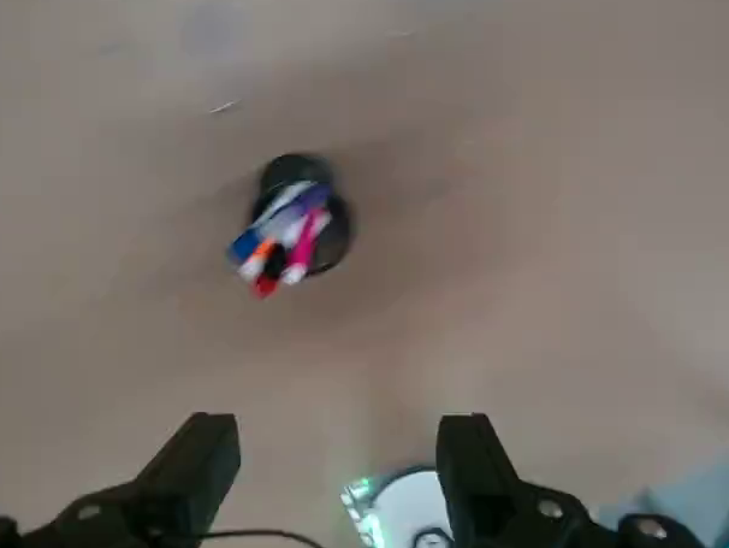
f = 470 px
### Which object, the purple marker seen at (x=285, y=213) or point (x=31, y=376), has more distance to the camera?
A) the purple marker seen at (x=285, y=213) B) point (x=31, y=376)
B

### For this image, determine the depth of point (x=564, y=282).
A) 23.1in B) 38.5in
A

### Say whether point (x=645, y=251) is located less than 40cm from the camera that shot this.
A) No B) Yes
A

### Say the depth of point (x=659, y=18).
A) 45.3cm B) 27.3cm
A

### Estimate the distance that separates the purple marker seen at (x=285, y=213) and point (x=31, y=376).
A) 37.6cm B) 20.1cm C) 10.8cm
A

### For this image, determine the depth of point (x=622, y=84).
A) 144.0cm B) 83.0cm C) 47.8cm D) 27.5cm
C

